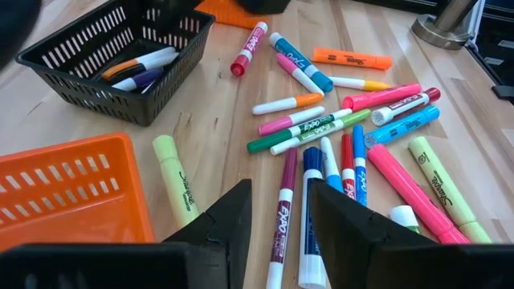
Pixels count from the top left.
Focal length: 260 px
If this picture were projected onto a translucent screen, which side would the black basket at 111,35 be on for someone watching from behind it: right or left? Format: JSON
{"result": "right"}

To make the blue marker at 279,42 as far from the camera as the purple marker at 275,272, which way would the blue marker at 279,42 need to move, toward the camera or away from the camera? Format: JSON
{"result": "toward the camera"}

